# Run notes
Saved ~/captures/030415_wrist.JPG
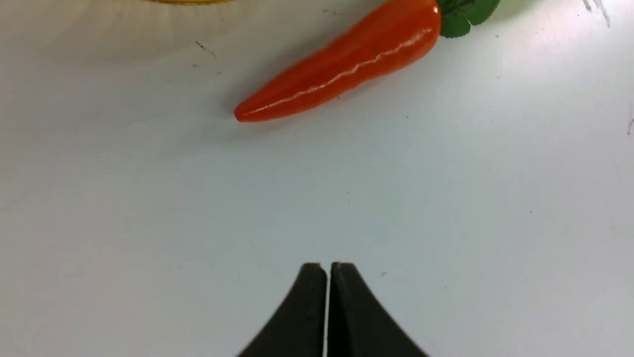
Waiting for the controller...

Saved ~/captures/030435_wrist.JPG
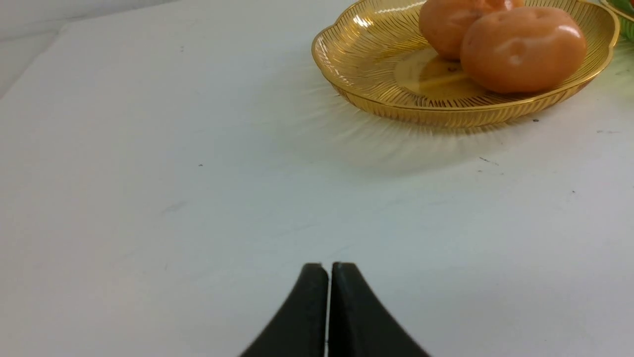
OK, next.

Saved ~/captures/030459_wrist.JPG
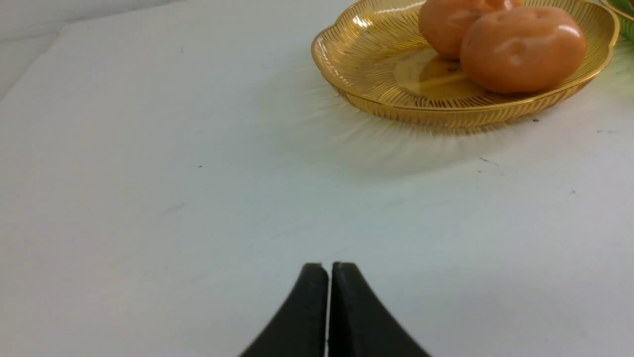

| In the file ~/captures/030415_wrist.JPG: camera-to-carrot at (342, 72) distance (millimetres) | 270 |
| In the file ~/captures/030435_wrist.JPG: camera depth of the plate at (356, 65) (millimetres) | 430 |
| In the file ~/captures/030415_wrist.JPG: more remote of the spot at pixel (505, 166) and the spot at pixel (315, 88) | spot at pixel (505, 166) |
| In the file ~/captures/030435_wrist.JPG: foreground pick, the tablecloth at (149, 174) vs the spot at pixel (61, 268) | spot at pixel (61, 268) |
